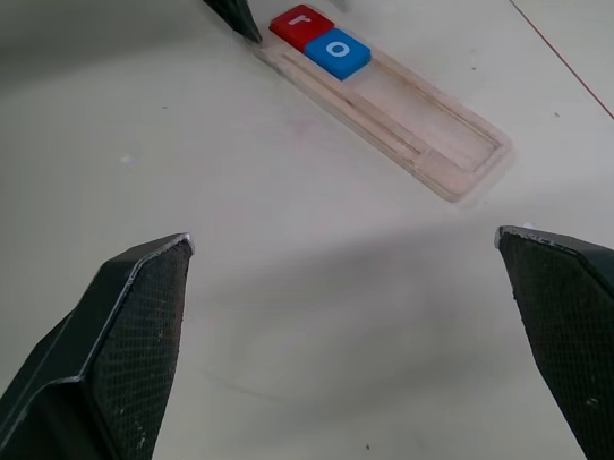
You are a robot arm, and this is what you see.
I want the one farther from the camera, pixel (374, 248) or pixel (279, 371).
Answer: Pixel (374, 248)
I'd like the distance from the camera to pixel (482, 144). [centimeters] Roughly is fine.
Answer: 24 cm
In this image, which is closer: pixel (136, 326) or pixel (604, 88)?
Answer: Pixel (136, 326)
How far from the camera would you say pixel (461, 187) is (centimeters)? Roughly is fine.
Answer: 22 cm
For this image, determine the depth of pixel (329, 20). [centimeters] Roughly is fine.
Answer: 28 cm
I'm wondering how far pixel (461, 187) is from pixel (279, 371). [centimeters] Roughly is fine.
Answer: 13 cm
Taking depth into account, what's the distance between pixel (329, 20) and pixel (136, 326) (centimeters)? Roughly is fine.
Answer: 26 cm
